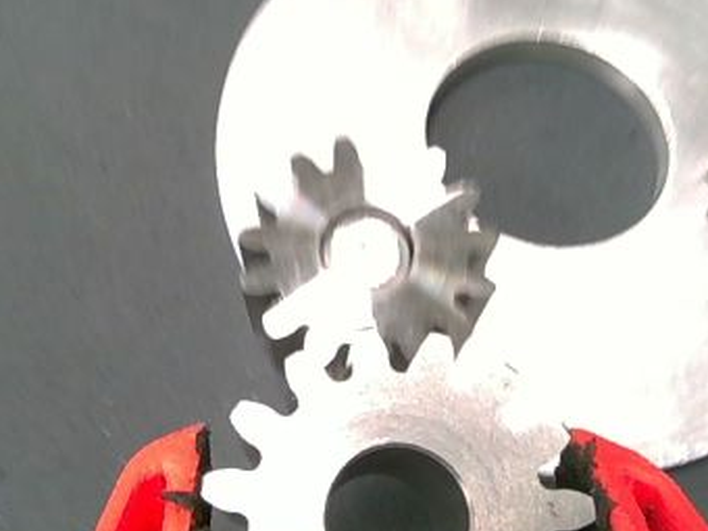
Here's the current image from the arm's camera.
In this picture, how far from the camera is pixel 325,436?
It's roughly 8.6 cm from the lens.
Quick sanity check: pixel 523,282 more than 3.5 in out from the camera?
Yes.
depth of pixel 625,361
It's roughly 15.9 cm from the lens.
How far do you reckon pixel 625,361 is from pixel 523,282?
It comes to 2.4 cm.
